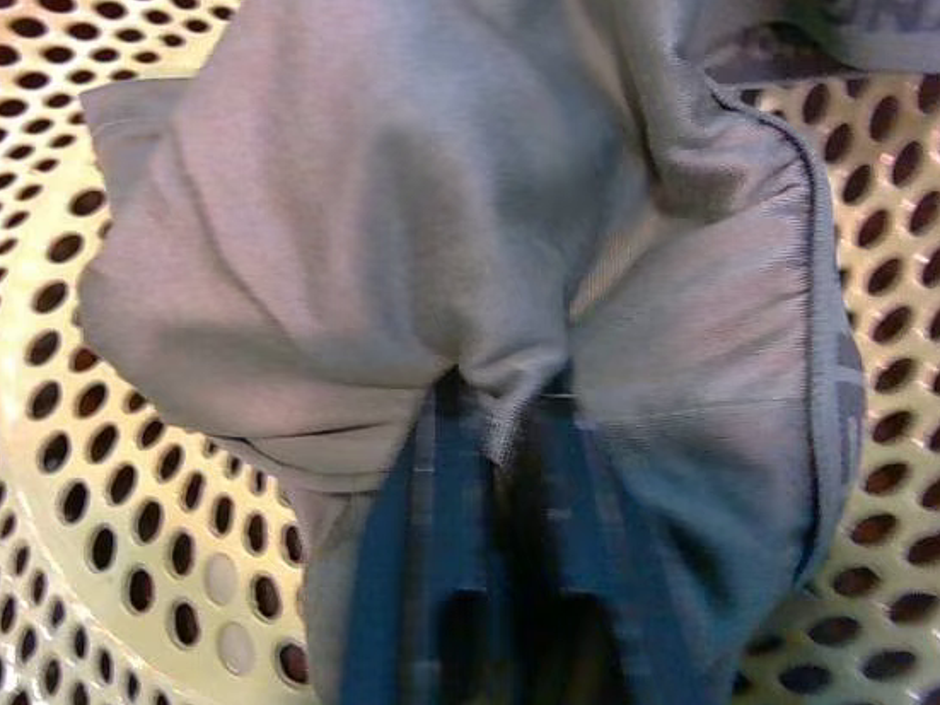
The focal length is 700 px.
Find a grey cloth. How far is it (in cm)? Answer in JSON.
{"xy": [449, 151], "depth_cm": 9.3}
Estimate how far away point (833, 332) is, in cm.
10.0
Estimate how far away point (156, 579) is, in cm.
16.2
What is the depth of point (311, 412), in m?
0.113
